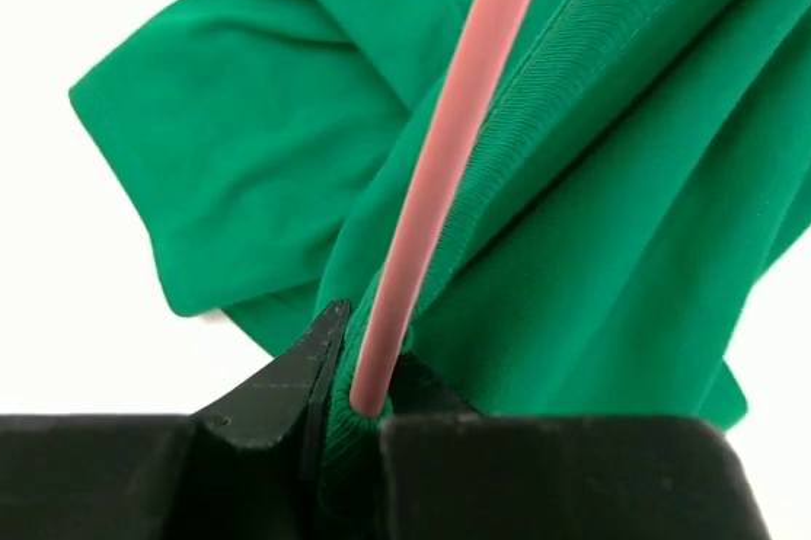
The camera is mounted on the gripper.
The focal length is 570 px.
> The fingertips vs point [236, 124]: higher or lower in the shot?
Lower
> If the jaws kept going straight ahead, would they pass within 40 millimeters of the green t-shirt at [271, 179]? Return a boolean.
False
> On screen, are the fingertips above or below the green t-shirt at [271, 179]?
Below
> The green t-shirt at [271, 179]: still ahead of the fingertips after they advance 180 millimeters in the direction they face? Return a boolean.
False
